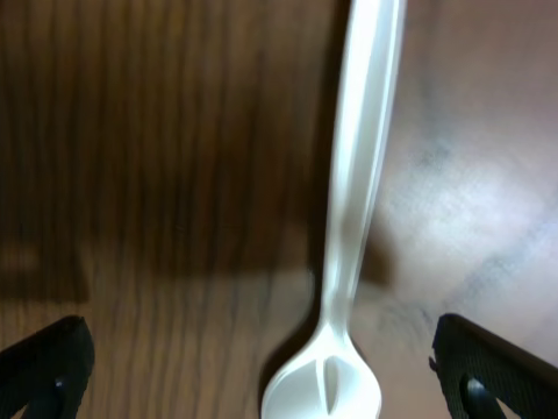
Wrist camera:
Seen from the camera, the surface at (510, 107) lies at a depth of 9.5 centimeters.
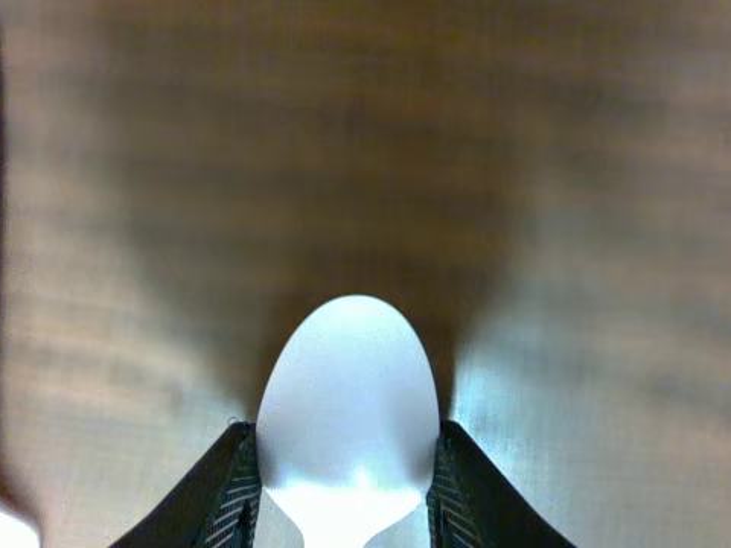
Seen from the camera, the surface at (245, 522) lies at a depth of 8.5 centimeters.
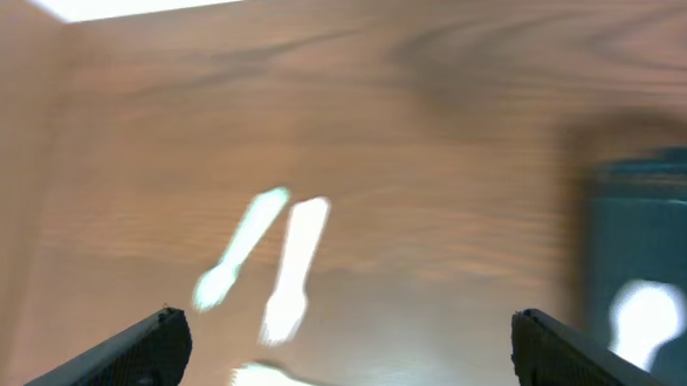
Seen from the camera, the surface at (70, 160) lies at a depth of 53.7 centimeters.
